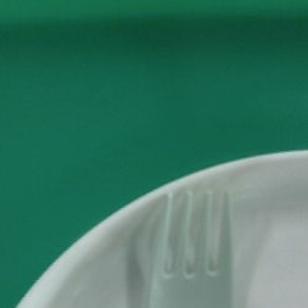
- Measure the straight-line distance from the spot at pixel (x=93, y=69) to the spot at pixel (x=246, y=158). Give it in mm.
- 50 millimeters.
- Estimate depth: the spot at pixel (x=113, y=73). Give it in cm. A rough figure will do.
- 16 centimeters.
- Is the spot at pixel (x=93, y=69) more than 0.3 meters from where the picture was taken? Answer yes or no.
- No.
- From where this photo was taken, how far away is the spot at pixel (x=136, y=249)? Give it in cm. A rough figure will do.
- 15 centimeters.
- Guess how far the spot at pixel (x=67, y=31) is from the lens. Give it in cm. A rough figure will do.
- 16 centimeters.
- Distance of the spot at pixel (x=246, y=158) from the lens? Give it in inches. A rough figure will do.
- 6 inches.
